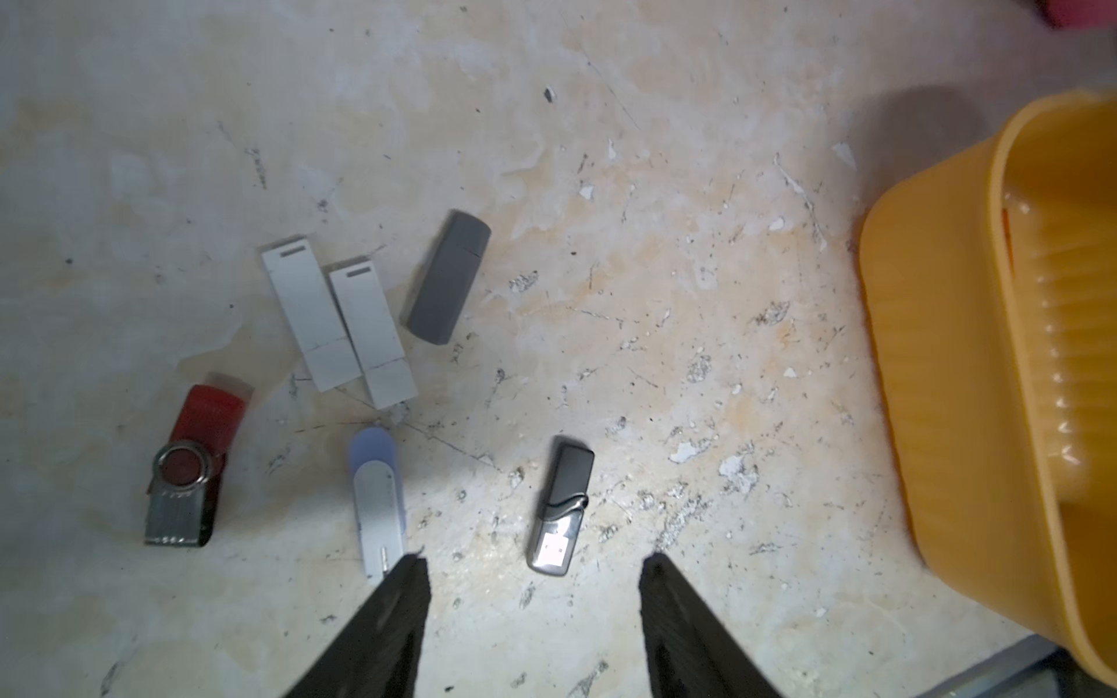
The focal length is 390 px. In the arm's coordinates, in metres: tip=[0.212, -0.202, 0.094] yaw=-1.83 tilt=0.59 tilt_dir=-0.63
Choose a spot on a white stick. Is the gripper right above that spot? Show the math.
White stick: pixel (312, 315)
Going straight down, the gripper lands at: (499, 485)
Offset right in the picture ≈ -0.076 m
Offset up in the picture ≈ 0.069 m
Picture right, in the arm's axes = (cos(yaw), sin(yaw)) = (cos(-1.83), sin(-1.83)) = (-0.256, -0.967)
Picture up, in the arm's axes = (-sin(yaw), cos(yaw)) = (0.967, -0.256)
Move = offset right × picture right + offset up × picture up = -0.076 × (-0.256, -0.967) + 0.069 × (0.967, -0.256) = (0.086, 0.056) m
Goal = tip + move = (0.212, -0.202) + (0.086, 0.056) = (0.298, -0.146) m
Distance to move = √(0.086² + 0.056²) = 0.103 m
Lined up (within 0.02 m)? 0.103 ≥ 0.02, so no
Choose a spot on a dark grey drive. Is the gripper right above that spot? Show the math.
Dark grey drive: pixel (559, 504)
Going straight down, the gripper lands at: (499, 485)
Offset right in the picture ≈ 0.026 m
Offset up in the picture ≈ -0.007 m
Picture right, in the arm's axes = (cos(yaw), sin(yaw)) = (cos(-1.83), sin(-1.83)) = (-0.256, -0.967)
Picture up, in the arm's axes = (-sin(yaw), cos(yaw)) = (0.967, -0.256)
Move = offset right × picture right + offset up × picture up = 0.026 × (-0.256, -0.967) + (-0.007) × (0.967, -0.256) = (-0.013, -0.023) m
Goal = tip + move = (0.212, -0.202) + (-0.013, -0.023) = (0.199, -0.225) m
Distance to move = √((-0.013)² + (-0.023)²) = 0.026 m
Lined up (within 0.02 m)? 0.026 ≥ 0.02, so no
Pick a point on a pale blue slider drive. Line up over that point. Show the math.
Pale blue slider drive: pixel (376, 495)
Going straight down, the gripper lands at: (499, 485)
Offset right in the picture ≈ -0.050 m
Offset up in the picture ≈ 0.001 m
Picture right, in the arm's axes = (cos(yaw), sin(yaw)) = (cos(-1.83), sin(-1.83)) = (-0.256, -0.967)
Picture up, in the arm's axes = (-sin(yaw), cos(yaw)) = (0.967, -0.256)
Move = offset right × picture right + offset up × picture up = -0.050 × (-0.256, -0.967) + 0.001 × (0.967, -0.256) = (0.014, 0.048) m
Goal = tip + move = (0.212, -0.202) + (0.014, 0.048) = (0.226, -0.154) m
Distance to move = √(0.014² + 0.048²) = 0.050 m
Lined up before the move (within 0.02 m)? 0.050 ≥ 0.02, so no
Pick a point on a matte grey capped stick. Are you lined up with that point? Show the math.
Matte grey capped stick: pixel (449, 277)
Going straight down, the gripper lands at: (499, 485)
Offset right in the picture ≈ -0.023 m
Offset up in the picture ≈ 0.085 m
Picture right, in the arm's axes = (cos(yaw), sin(yaw)) = (cos(-1.83), sin(-1.83)) = (-0.256, -0.967)
Picture up, in the arm's axes = (-sin(yaw), cos(yaw)) = (0.967, -0.256)
Move = offset right × picture right + offset up × picture up = -0.023 × (-0.256, -0.967) + 0.085 × (0.967, -0.256) = (0.088, 0.000) m
Goal = tip + move = (0.212, -0.202) + (0.088, 0.000) = (0.300, -0.202) m
Distance to move = √(0.088² + 0.000²) = 0.088 m
Lined up (within 0.02 m)? 0.088 ≥ 0.02, so no
